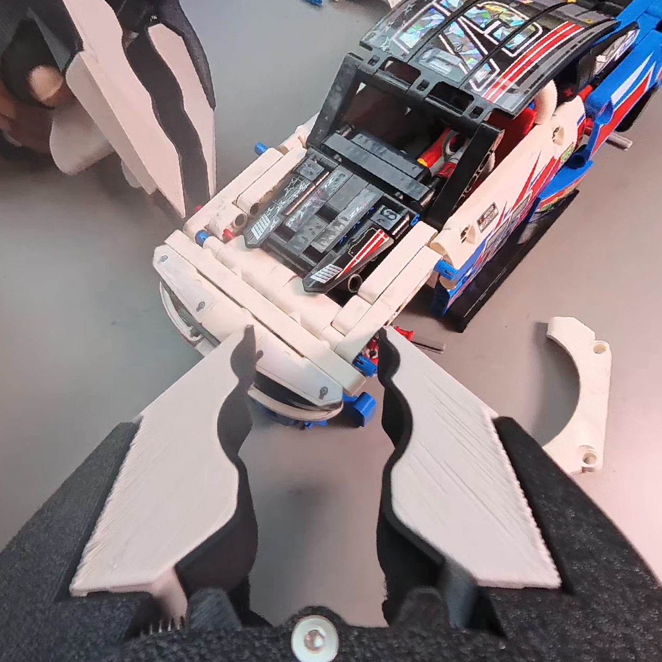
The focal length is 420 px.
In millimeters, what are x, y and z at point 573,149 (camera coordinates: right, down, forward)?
(100, -73, 184)

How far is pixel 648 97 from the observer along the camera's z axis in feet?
0.712

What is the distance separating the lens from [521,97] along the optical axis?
0.158 meters

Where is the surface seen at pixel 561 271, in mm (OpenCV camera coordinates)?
(110, -27, 207)

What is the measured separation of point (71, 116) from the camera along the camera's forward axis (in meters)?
0.189

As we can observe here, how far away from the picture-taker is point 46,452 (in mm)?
184

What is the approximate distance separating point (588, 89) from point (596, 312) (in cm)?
9.3

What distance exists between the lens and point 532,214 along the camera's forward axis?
19.8 centimetres

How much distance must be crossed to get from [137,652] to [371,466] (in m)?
0.134

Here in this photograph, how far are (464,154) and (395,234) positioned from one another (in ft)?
0.123

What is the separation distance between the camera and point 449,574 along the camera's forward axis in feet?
0.202

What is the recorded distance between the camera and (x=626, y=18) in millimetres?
195

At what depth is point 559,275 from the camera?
0.678 ft

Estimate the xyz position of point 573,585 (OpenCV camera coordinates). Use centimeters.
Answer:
(3.6, 3.8, 5.9)

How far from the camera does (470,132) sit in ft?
0.535
